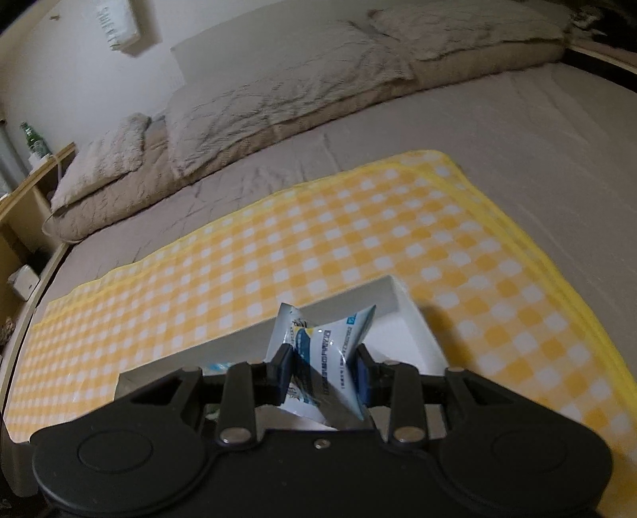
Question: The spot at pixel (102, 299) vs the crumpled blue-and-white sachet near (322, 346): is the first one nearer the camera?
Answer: No.

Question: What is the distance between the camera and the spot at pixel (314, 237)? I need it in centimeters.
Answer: The spot at pixel (314, 237) sits about 38.9 cm away.

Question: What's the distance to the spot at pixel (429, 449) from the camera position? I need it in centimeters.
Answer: The spot at pixel (429, 449) sits about 5.2 cm away.

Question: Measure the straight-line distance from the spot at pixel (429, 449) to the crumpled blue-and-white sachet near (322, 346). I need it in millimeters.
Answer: Around 75 mm, point to point.

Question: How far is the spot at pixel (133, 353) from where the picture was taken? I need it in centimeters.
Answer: That's 35.5 cm.

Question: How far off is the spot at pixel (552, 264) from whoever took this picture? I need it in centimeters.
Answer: Somewhere near 24.5 cm.

